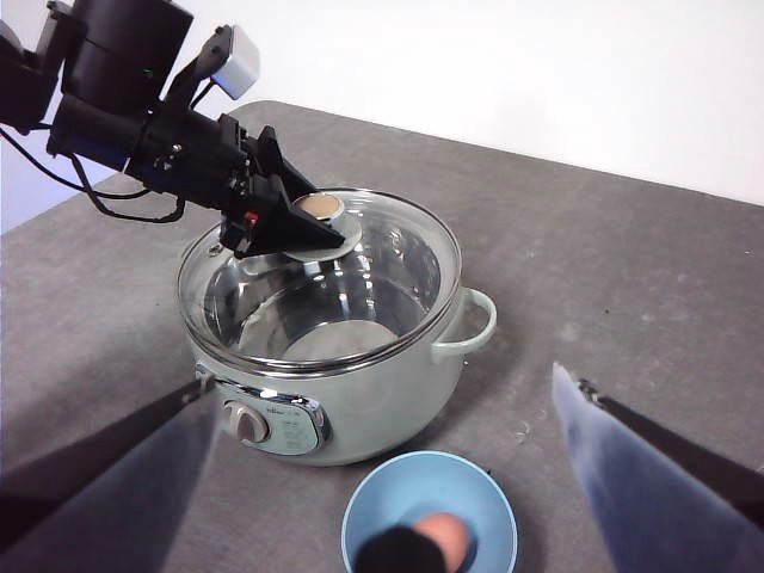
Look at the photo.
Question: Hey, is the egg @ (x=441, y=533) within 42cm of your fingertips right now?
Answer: Yep.

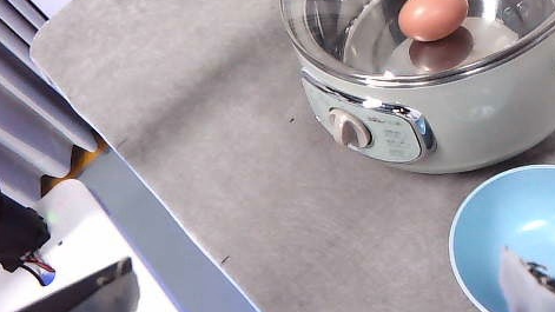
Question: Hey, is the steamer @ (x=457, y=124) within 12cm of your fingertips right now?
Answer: Nope.

